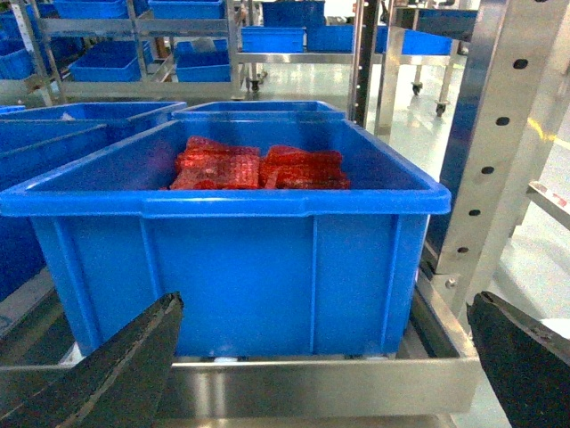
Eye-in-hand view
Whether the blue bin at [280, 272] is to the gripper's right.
no
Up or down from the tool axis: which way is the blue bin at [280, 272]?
down
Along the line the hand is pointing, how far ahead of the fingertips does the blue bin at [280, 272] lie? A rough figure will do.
0.16 metres
